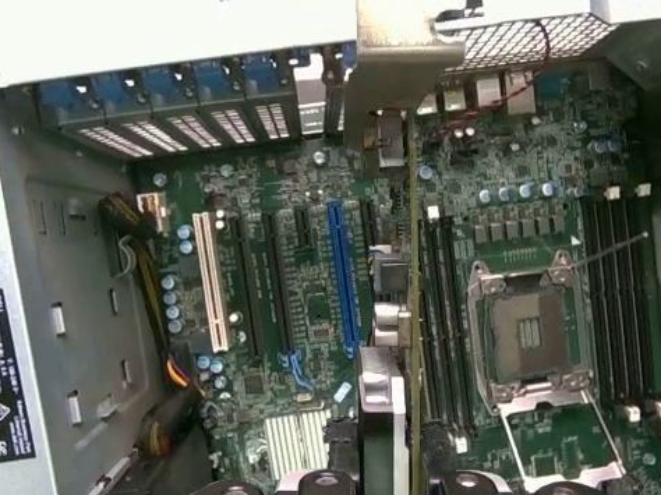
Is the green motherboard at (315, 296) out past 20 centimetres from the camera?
yes
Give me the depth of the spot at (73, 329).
~24.2 centimetres
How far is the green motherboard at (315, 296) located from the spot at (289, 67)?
~15.5 centimetres
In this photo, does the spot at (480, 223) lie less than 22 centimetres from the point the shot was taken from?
no
